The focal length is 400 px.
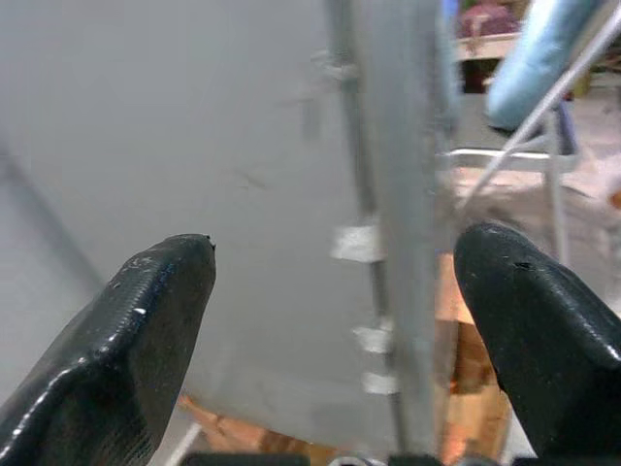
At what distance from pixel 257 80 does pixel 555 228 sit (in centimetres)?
91.4

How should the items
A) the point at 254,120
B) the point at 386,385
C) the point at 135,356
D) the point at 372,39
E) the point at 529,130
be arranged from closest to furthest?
1. the point at 135,356
2. the point at 372,39
3. the point at 254,120
4. the point at 386,385
5. the point at 529,130

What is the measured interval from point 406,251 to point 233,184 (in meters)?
0.15

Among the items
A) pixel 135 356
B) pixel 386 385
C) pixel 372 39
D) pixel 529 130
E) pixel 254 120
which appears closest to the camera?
pixel 135 356

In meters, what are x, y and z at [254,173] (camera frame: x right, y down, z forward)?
(-0.046, -0.046, 0.312)

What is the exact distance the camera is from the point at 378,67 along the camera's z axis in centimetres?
23.3

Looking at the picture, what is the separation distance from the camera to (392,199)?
0.948ft

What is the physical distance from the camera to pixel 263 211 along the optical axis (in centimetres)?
33.5

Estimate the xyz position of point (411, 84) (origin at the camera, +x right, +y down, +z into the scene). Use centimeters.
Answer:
(6.1, -9.0, 24.1)

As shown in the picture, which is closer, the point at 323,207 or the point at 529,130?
the point at 323,207

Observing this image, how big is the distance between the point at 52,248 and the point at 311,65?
48.9cm

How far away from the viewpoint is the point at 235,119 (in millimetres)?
286

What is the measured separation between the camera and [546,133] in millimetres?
823

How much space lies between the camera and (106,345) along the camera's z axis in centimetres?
5.8

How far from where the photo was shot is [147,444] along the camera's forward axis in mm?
68

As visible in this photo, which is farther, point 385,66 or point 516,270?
point 385,66

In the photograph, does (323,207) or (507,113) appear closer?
(323,207)

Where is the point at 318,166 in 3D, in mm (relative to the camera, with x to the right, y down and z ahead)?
(4, -47, 284)

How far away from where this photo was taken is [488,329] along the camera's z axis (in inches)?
3.42

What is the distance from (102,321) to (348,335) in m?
0.36

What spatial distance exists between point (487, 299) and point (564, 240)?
40.04 inches

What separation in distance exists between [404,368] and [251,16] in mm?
361

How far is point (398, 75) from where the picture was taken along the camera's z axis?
9.31 inches
